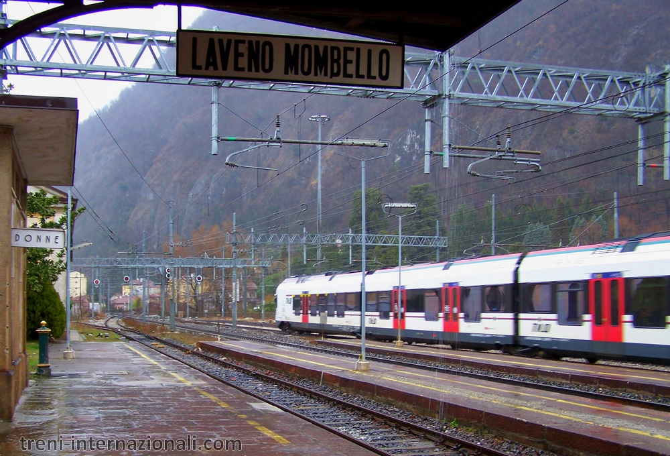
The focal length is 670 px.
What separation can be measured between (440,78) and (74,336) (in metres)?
29.6

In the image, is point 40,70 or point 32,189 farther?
point 32,189

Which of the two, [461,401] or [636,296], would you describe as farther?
[636,296]

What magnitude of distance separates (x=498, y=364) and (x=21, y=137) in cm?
1311

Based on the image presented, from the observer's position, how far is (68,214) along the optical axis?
2320cm

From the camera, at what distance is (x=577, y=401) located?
1220 centimetres

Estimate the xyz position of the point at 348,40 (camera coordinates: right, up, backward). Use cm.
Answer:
(13, 183, -652)

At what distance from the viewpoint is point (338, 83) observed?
644 cm

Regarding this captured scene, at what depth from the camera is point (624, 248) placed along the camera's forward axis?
17.2 meters

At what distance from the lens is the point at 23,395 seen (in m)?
12.9

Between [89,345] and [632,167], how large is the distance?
121 feet

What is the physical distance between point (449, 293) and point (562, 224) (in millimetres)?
24811

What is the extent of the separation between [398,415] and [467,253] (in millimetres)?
41391

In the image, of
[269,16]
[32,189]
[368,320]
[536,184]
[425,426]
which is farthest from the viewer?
[536,184]

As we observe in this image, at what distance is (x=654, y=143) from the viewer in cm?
4275

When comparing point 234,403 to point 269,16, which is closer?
point 269,16

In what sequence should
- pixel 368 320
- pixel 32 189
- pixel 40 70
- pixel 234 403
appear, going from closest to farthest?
pixel 234 403
pixel 40 70
pixel 368 320
pixel 32 189

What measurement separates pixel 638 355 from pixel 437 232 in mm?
27962

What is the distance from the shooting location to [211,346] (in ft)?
89.2

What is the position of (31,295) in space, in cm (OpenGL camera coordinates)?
(-1318, -292, -2897)

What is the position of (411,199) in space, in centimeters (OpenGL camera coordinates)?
(695, 260, -6103)

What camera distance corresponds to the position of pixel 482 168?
67.0 m

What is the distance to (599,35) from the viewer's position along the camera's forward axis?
56.8 m
